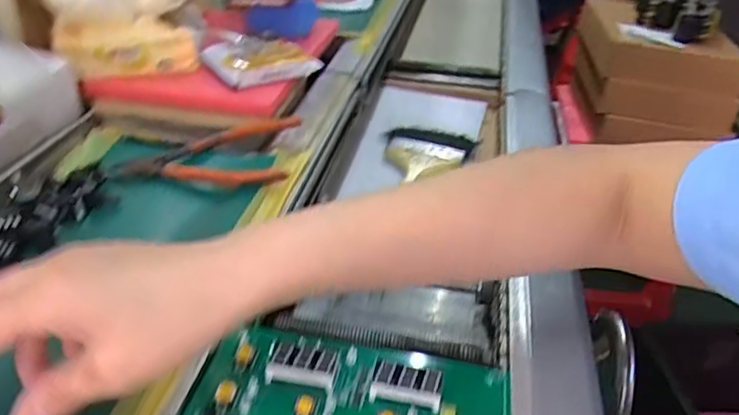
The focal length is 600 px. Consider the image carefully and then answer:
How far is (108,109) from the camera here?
596 mm

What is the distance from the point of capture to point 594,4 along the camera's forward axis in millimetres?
1388

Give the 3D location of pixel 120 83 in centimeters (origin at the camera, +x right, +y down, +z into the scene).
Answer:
(-25.8, -12.8, 62.3)

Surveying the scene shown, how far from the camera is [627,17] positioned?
1258 millimetres

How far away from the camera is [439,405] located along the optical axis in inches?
12.61

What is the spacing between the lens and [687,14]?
3.751 ft

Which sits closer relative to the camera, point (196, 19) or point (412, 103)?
point (196, 19)

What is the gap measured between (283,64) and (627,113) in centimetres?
79.7

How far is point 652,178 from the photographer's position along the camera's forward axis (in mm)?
302

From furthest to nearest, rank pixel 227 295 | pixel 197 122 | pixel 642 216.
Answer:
pixel 197 122, pixel 642 216, pixel 227 295

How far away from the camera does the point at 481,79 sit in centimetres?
94.9

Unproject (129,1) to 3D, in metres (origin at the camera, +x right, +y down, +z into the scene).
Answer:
(-0.247, -0.211, 0.618)

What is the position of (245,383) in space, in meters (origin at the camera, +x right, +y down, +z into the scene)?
(-0.069, 0.098, 0.333)

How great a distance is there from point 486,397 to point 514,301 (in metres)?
0.08

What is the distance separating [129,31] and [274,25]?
0.23 m

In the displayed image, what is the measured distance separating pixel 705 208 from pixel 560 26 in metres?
2.33

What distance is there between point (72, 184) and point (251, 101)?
18.7cm

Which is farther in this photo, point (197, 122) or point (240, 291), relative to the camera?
point (197, 122)

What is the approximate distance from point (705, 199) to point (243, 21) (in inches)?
26.03

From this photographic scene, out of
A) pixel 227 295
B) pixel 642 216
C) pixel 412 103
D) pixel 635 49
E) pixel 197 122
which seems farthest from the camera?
pixel 635 49

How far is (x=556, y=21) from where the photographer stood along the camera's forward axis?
92.15 inches

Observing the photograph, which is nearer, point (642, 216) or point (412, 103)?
point (642, 216)

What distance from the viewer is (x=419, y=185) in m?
0.30
